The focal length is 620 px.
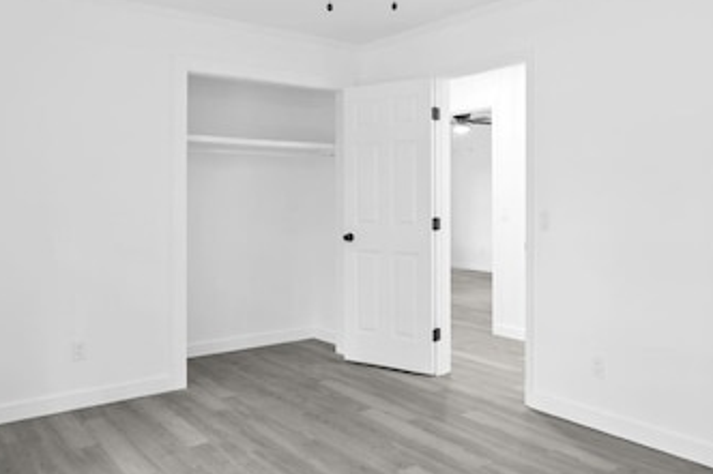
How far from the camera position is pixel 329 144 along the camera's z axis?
5554 millimetres

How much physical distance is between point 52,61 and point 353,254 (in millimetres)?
2564

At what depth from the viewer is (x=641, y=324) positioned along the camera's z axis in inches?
133

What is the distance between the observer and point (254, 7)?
422 centimetres

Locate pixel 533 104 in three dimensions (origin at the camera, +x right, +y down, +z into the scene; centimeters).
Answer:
(113, -86, 385)

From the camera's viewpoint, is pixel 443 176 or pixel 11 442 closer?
pixel 11 442

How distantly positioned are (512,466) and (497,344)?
257cm

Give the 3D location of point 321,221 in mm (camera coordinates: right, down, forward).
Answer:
(-324, -158, 5866)

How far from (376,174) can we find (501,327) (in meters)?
2.11

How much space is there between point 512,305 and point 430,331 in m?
1.54

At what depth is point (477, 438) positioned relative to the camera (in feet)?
11.5

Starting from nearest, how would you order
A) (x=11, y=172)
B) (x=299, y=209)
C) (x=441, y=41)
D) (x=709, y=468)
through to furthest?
(x=709, y=468) → (x=11, y=172) → (x=441, y=41) → (x=299, y=209)

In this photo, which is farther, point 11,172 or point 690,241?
point 11,172

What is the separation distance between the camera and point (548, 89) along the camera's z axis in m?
3.77

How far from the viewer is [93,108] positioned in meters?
4.06

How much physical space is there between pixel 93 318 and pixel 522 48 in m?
3.30

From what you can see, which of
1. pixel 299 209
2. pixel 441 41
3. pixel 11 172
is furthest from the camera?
pixel 299 209

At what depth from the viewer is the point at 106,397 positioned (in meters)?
4.19

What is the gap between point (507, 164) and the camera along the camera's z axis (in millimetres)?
6062

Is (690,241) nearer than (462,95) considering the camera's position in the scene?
Yes

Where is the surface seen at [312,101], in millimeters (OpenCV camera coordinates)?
(-404, -1285, 5771)

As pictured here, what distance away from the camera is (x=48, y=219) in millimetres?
3959

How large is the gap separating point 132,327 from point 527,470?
8.84 feet
